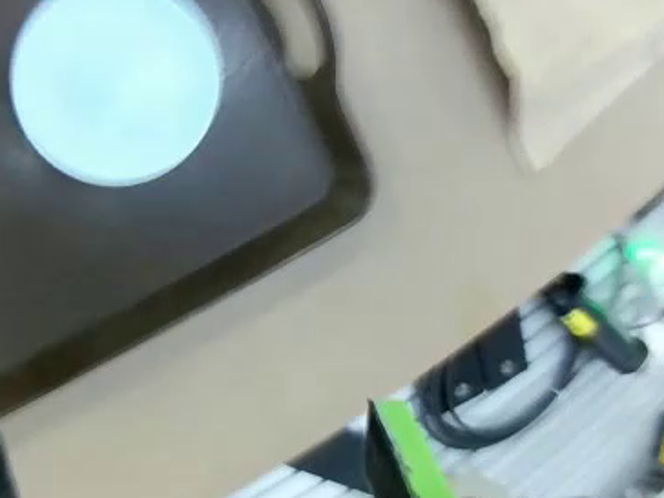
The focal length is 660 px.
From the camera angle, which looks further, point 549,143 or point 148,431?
point 549,143

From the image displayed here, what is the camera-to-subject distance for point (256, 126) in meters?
0.425

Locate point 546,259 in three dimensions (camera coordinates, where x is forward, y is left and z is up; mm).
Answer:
(551, -185, -11)

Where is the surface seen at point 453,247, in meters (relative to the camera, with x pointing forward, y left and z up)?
(0.509, -0.094, 0.001)

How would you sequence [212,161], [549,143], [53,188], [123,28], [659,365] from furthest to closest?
[659,365] > [549,143] > [212,161] > [53,188] > [123,28]

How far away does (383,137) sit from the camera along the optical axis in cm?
46.7

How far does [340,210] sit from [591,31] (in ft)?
0.881

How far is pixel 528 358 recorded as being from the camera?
29.70 inches

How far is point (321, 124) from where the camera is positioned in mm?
437

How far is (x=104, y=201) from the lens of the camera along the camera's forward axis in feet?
1.299

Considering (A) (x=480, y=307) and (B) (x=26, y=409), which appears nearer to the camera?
(B) (x=26, y=409)

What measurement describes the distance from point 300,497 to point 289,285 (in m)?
0.316

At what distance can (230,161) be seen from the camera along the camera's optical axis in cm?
42.3

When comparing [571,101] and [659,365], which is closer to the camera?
[571,101]

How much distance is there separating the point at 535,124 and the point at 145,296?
33.0 cm

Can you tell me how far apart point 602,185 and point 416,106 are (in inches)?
8.19

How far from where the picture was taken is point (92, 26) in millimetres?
323

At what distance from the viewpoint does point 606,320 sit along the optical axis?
740 mm

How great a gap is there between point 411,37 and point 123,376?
12.31 inches

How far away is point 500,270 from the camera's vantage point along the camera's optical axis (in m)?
0.534

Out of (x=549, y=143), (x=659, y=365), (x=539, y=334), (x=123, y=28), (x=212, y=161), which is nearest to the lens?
(x=123, y=28)

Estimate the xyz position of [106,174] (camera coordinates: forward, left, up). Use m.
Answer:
(0.340, 0.121, 0.040)

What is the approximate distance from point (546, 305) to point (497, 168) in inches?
11.65
